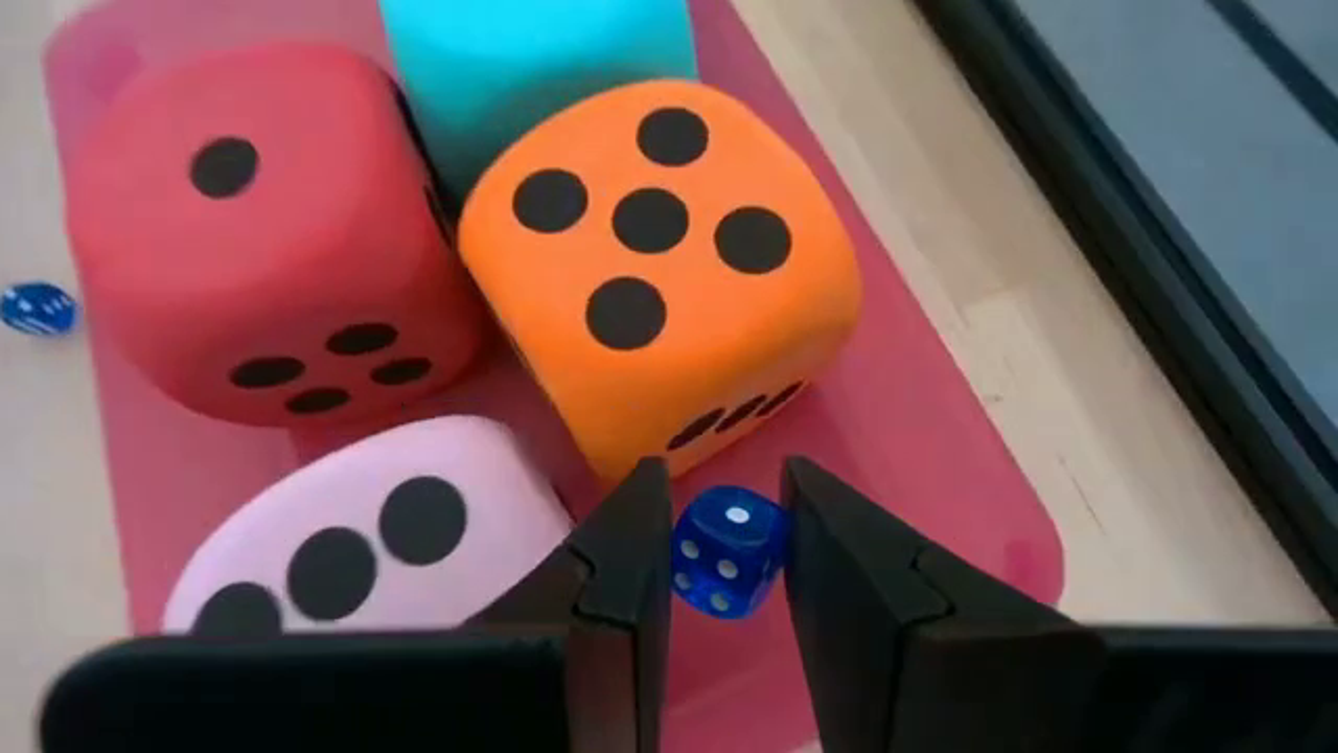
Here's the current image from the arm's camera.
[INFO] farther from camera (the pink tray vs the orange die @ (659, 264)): pink tray
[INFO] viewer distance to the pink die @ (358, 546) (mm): 132
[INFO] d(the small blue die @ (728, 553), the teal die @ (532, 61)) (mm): 132
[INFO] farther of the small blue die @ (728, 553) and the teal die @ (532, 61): teal die
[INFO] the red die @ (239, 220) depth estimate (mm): 157
